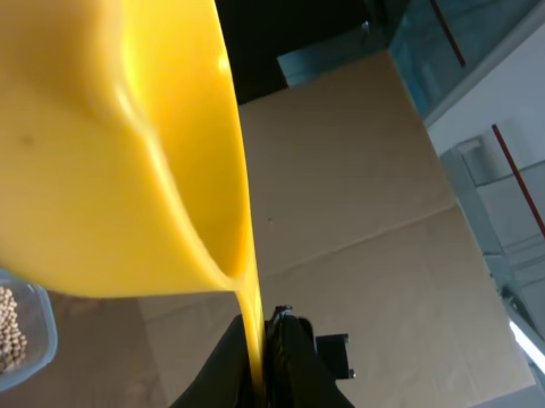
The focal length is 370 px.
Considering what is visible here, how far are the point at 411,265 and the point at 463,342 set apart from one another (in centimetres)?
18.3

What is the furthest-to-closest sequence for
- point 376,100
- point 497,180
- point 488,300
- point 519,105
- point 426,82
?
point 497,180
point 426,82
point 519,105
point 376,100
point 488,300

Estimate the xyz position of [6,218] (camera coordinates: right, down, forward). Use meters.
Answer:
(-0.051, 0.003, 0.070)

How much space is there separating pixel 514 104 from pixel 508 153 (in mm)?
752

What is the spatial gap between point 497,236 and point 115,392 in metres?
2.540

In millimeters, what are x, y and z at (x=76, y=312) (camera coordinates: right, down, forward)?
(-337, 186, 626)

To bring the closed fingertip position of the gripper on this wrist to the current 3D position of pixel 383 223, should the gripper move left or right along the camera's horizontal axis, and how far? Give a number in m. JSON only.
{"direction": "right", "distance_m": 0.246}

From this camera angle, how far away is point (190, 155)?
15.0 cm

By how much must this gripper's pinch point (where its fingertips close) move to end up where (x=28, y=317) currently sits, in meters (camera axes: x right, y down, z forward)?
(-0.291, 0.104, 0.341)

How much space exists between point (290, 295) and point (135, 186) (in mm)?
785

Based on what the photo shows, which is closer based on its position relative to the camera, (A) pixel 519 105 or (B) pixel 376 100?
(B) pixel 376 100

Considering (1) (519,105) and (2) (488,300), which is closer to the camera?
(2) (488,300)

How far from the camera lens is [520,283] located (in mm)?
2393

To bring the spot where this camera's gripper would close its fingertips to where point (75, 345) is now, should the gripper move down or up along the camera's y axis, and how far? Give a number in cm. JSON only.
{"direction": "down", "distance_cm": 19.7}

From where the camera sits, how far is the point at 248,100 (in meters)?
0.928

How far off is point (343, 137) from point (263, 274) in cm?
36.6

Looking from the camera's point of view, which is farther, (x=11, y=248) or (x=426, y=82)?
(x=426, y=82)

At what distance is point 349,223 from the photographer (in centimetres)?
82.8

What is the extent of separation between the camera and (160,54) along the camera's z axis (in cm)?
15.1

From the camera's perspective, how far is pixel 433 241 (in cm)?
79.7

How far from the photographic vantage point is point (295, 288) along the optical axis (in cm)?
82.2

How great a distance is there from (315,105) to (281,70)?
11.8 centimetres

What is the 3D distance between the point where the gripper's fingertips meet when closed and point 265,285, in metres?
0.753

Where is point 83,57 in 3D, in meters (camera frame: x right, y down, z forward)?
(-0.032, -0.025, 0.062)

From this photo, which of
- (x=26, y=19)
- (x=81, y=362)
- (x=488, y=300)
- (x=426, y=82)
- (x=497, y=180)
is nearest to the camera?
(x=26, y=19)

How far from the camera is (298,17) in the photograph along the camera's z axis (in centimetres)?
75.6

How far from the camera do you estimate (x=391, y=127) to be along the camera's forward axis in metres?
0.851
